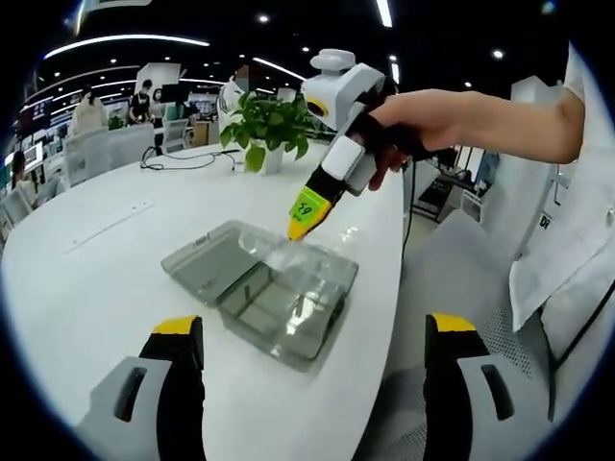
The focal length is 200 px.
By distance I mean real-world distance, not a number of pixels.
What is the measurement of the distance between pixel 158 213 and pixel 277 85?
220.90 inches

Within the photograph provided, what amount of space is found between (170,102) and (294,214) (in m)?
3.81

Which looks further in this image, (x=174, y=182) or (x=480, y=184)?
(x=480, y=184)

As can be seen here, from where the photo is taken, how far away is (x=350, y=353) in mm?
198

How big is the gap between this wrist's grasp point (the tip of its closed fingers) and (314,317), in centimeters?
13.3

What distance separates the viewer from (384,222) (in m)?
0.53

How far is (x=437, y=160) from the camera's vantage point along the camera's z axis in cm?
270.9

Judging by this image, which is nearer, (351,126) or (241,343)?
(351,126)

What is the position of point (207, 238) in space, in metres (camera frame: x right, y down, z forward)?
(-0.165, 0.015, 0.288)

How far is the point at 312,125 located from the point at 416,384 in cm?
75.0

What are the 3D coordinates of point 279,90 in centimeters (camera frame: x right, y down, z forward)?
(-88.4, -370.5, 445.2)

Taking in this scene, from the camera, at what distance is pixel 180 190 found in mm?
478

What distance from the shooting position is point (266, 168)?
2.204ft

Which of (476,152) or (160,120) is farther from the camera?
(476,152)

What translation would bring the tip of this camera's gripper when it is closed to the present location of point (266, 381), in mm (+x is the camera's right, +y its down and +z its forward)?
(-49, 93, 39)

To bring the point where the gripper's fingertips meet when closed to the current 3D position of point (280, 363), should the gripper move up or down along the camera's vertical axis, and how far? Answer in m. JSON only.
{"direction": "down", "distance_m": 0.083}

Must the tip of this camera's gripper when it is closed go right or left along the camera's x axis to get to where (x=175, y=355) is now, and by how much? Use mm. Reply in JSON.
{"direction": "left", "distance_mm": 57}

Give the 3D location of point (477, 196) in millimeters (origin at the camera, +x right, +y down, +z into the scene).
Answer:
(2020, -400, 1846)

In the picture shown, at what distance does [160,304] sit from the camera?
0.19 meters

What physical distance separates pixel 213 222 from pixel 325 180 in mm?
310

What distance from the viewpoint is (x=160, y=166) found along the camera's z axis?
0.64m

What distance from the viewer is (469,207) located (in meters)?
1.79

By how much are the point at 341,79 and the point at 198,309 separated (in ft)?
0.97

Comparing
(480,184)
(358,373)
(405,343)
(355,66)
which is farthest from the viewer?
(480,184)

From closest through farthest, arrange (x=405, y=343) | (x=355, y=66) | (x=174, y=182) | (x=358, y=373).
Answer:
1. (x=355, y=66)
2. (x=358, y=373)
3. (x=405, y=343)
4. (x=174, y=182)

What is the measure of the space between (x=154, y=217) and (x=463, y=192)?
2.74 m

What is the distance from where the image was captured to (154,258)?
25.3 cm
